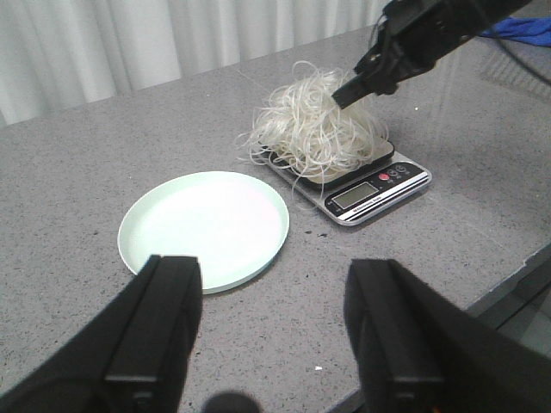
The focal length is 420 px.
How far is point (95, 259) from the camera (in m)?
0.45
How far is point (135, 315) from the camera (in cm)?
8.8
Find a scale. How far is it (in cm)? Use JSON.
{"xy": [356, 195], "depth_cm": 48.5}
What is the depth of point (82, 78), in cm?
73.0
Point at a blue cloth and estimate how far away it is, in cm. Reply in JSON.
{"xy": [527, 30], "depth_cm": 90.4}
